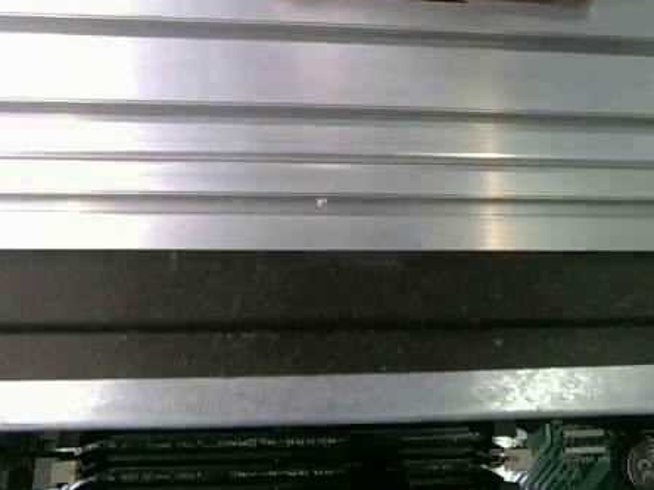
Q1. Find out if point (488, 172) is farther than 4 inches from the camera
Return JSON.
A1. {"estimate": true}

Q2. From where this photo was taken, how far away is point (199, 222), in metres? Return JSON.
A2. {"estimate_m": 0.242}

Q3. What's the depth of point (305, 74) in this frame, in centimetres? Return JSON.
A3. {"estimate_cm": 25.3}

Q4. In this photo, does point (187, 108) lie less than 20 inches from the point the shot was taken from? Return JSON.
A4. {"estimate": true}

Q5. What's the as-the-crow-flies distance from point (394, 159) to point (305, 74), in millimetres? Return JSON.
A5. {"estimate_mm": 54}

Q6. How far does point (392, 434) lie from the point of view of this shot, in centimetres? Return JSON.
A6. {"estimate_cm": 20.3}

